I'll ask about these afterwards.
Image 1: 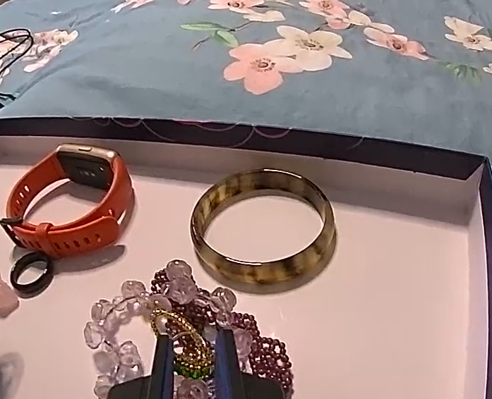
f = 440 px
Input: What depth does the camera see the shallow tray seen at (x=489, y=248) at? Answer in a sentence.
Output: The camera is 146mm from the shallow tray seen at (x=489, y=248).
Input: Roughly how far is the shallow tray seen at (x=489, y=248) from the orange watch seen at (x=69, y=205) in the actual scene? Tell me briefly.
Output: Looks like 203mm.
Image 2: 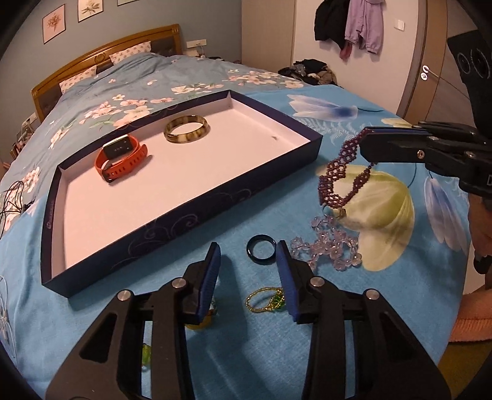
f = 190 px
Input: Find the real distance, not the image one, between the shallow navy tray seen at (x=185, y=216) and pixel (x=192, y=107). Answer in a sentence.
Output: I'd say 201mm.
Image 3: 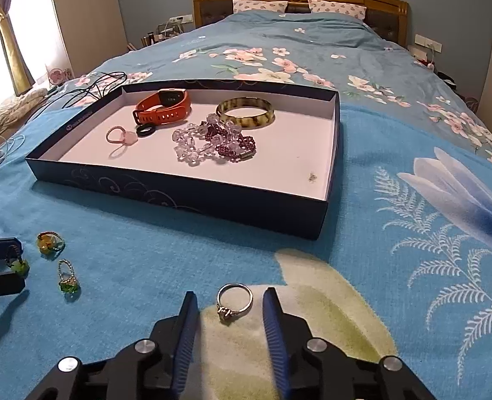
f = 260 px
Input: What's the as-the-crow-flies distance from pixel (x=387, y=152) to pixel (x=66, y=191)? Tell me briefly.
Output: approx 307mm
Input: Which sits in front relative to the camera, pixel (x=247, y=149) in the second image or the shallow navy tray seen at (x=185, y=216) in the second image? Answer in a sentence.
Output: It looks like the shallow navy tray seen at (x=185, y=216) in the second image is nearer.
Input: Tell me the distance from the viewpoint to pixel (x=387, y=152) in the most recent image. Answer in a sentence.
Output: It's 219mm away.
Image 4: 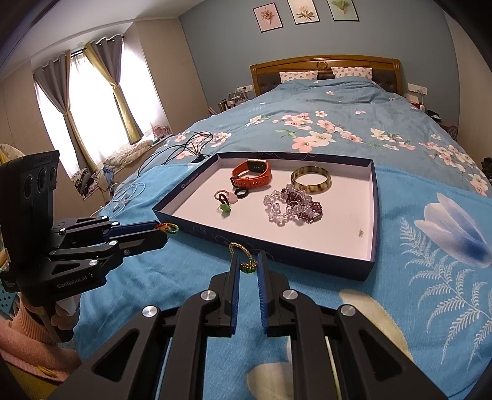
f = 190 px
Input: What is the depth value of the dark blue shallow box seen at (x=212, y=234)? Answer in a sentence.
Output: It's about 215mm away.
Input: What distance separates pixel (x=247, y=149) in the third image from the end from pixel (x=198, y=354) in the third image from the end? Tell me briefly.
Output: Close to 201mm.
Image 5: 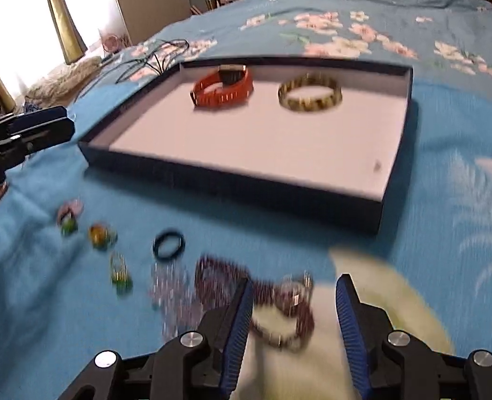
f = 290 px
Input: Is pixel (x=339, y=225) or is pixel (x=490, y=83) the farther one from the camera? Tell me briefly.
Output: Looks like pixel (x=490, y=83).
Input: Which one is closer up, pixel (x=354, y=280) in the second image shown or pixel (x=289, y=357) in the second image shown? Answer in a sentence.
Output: Pixel (x=289, y=357) in the second image shown is nearer the lens.
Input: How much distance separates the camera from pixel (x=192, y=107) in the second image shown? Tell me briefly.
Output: 256mm or so.
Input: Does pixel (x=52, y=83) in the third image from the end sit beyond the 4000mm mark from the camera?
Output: no
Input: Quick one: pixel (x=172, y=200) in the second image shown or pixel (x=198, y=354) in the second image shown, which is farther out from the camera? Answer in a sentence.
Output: The more distant is pixel (x=172, y=200) in the second image shown.
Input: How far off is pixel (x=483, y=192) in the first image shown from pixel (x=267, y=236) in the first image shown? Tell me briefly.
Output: Around 97mm.
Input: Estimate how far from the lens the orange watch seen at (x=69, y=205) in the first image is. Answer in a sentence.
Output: I'd say 221mm.
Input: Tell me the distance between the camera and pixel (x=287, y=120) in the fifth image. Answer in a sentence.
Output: Its depth is about 248mm.
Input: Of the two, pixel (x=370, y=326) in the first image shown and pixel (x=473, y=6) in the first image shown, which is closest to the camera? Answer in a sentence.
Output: It looks like pixel (x=370, y=326) in the first image shown is nearer.
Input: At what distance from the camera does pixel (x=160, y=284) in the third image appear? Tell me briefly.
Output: Estimated at 133mm.
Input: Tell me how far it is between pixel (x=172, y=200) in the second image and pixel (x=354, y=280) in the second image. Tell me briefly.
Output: About 166mm, straight-line.
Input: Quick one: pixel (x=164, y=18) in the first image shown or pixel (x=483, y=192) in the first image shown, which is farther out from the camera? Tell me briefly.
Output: pixel (x=164, y=18) in the first image shown
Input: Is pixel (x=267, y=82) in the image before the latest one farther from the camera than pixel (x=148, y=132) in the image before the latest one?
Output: no
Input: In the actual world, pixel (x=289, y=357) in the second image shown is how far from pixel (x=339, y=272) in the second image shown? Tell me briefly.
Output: About 72mm, straight-line.
